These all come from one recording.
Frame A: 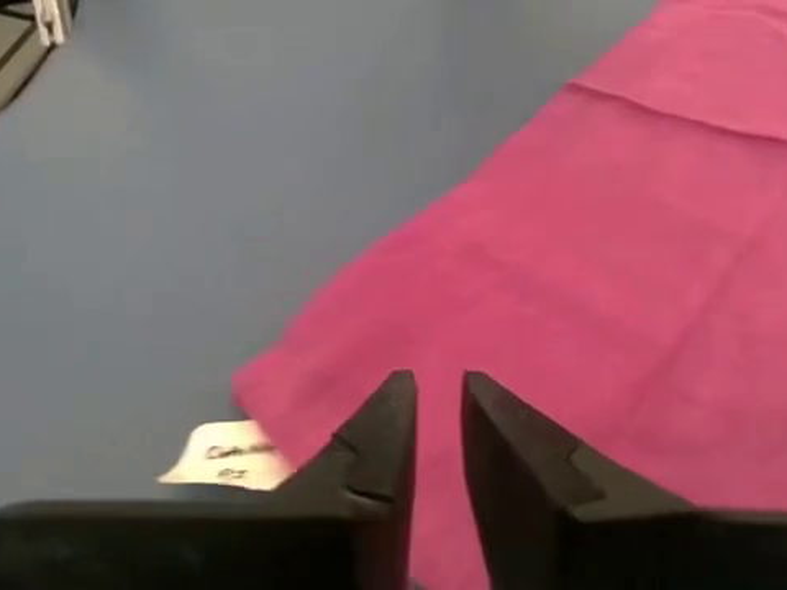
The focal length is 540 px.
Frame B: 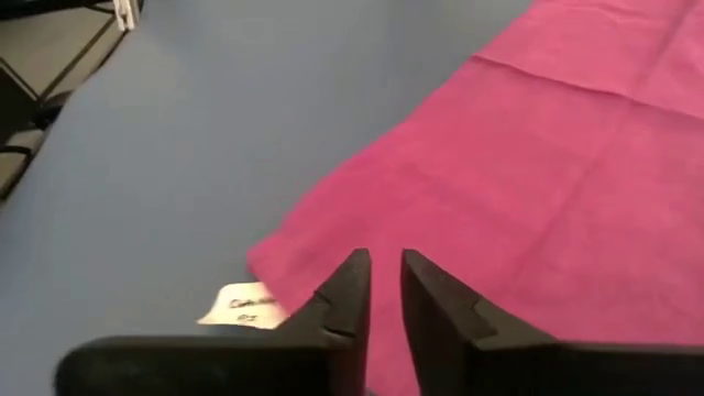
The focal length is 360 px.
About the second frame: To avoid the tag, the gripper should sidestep right.
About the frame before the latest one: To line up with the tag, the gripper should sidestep left.
